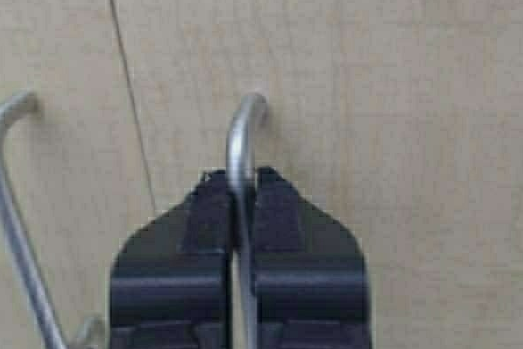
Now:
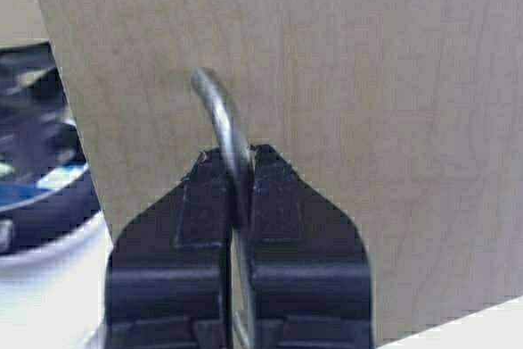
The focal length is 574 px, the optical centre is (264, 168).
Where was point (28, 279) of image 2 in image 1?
out of view
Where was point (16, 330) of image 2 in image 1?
out of view
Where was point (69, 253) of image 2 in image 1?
out of view
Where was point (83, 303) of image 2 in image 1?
out of view
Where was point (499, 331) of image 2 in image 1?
out of view
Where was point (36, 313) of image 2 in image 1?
out of view
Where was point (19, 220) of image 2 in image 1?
out of view
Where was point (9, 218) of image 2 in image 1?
out of view
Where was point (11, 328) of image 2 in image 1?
out of view
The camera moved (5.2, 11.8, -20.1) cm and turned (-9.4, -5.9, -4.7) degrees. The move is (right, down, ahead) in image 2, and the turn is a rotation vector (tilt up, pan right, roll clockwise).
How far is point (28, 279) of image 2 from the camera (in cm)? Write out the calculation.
Match in image 1: out of view, so can't triangulate
Depth by eye ≈ 68.8 cm
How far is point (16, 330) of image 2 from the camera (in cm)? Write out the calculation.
Match in image 1: out of view, so can't triangulate
Depth by eye ≈ 62.7 cm
